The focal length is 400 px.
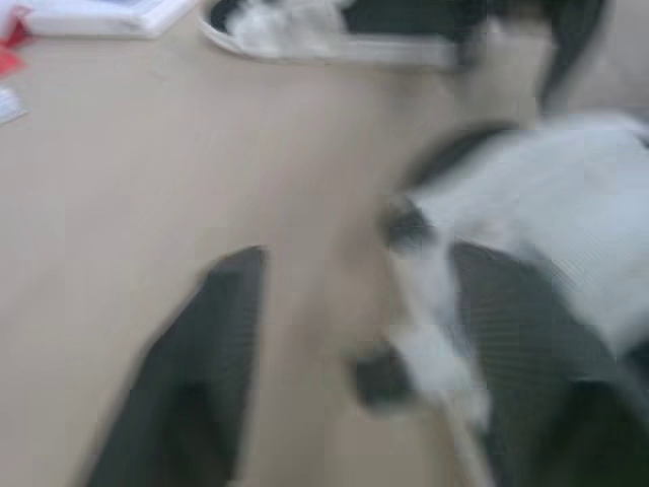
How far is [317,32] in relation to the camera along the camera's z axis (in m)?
0.329

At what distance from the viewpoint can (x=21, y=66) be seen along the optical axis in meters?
0.462

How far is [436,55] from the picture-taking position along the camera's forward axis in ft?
1.012

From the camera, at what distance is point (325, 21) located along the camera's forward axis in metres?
0.320

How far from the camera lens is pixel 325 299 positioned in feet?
0.600

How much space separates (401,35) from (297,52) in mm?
92

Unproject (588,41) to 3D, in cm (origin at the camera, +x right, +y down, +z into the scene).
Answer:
(12.5, -9.6, 19.0)

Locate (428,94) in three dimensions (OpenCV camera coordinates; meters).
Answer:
(0.074, -0.108, 0.293)

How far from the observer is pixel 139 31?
0.439m

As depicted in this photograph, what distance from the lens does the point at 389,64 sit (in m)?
0.327

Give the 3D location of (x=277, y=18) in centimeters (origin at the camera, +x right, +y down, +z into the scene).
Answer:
(-4.2, -18.5, 33.0)

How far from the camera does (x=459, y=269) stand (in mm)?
98

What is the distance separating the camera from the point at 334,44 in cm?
33.2
